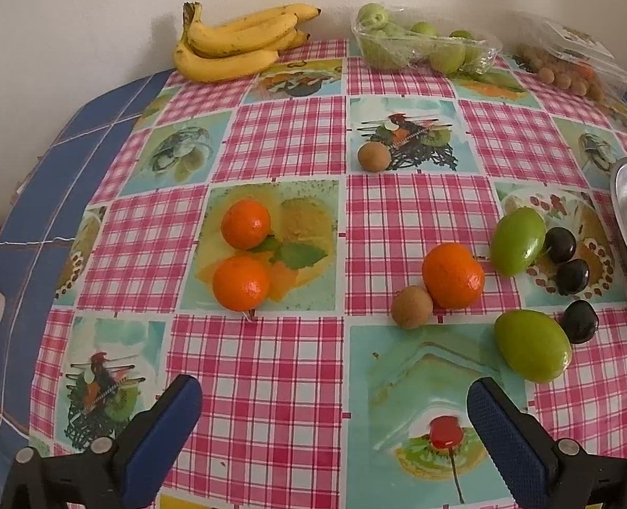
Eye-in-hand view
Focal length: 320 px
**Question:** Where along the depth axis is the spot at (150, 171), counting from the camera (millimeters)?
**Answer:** 309

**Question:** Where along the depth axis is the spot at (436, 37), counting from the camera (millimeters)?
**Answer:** 295

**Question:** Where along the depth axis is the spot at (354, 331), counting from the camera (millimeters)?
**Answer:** 191

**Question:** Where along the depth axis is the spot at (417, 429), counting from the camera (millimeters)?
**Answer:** 154

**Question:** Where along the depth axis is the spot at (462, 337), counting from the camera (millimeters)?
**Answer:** 178

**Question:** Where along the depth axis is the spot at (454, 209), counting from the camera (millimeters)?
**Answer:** 228

